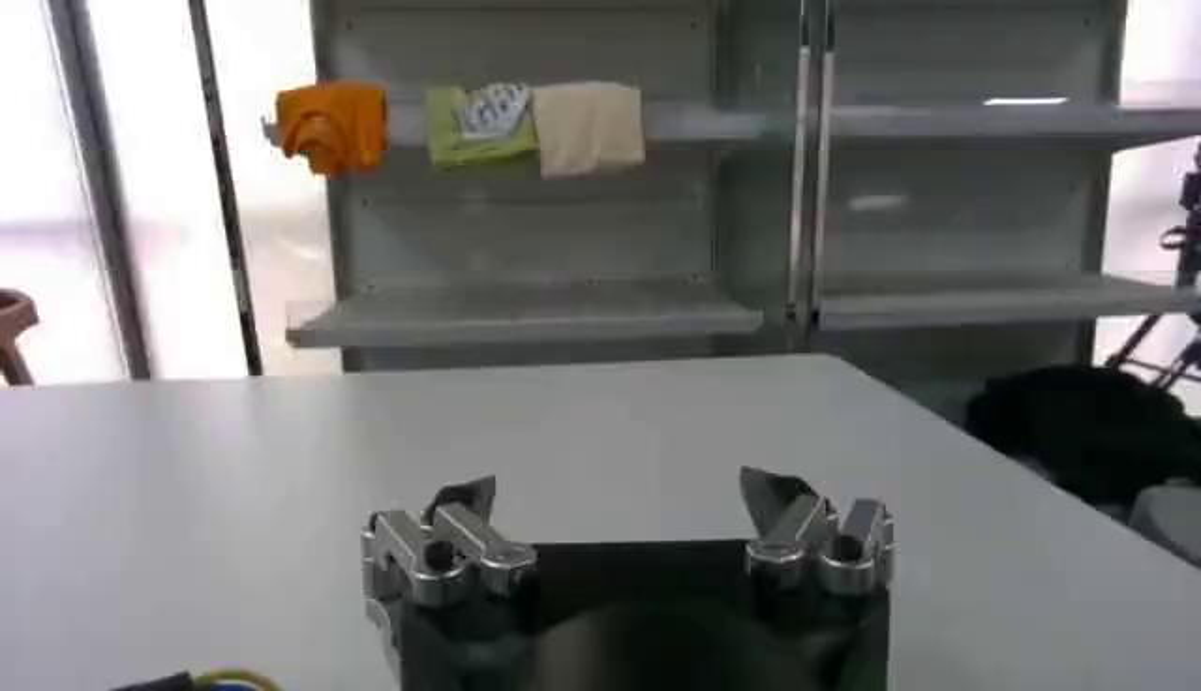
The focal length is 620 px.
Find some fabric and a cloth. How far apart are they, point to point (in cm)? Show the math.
Fabric: at (477, 121), depth: about 108.8 cm
Cloth: at (331, 115), depth: about 106.0 cm
Difference across the image: about 24.6 cm
Depth difference = 108.8 - 106.0 = 2.8 cm
Distance = sqrt(difference across the image^2 + depth difference^2) = sqrt(24.6^2 + 2.8^2) = 24.8 cm
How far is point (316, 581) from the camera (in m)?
0.295
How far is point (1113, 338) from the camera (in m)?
1.692
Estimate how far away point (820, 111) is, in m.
1.010
